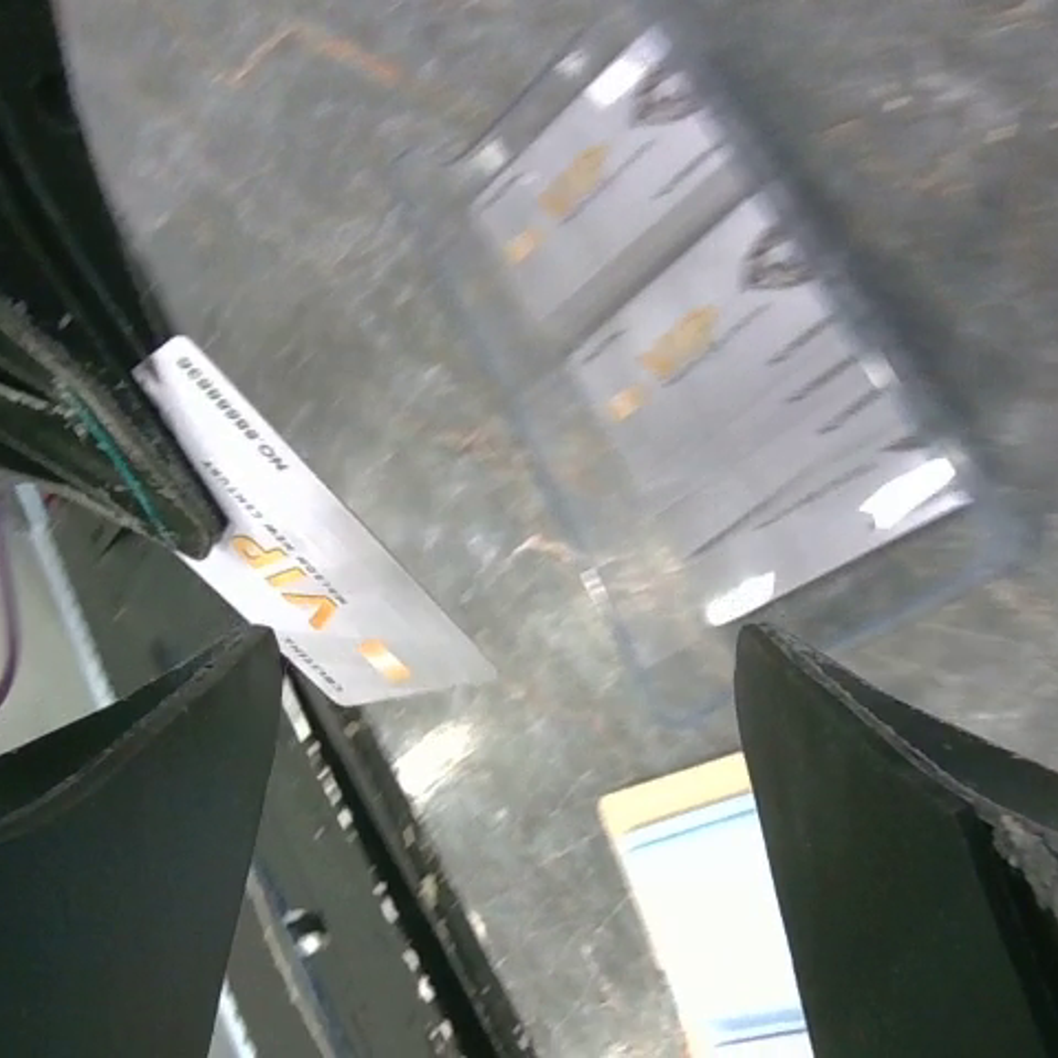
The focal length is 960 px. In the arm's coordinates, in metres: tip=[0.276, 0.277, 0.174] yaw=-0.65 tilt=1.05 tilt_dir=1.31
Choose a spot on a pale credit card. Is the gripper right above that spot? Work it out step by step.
Pale credit card: pixel (303, 571)
Where the gripper would land: (816, 611)
Offset right in the picture ≈ -0.053 m
Offset up in the picture ≈ 0.011 m
Picture right, in the arm's axes = (cos(yaw), sin(yaw)) = (cos(-0.65), sin(-0.65)) = (0.796, -0.605)
Picture up, in the arm's axes = (-sin(yaw), cos(yaw)) = (0.605, 0.796)
Move = offset right * picture right + offset up * picture up = -0.053 * (0.796, -0.605) + 0.011 * (0.605, 0.796) = (-0.036, 0.041) m
Target = tip + move = (0.276, 0.277) + (-0.036, 0.041) = (0.240, 0.318) m
Distance to move = sqrt((-0.036)^2 + 0.041^2) = 0.055 m
Lined up (within 0.02 m)? 0.055 >= 0.02, so no
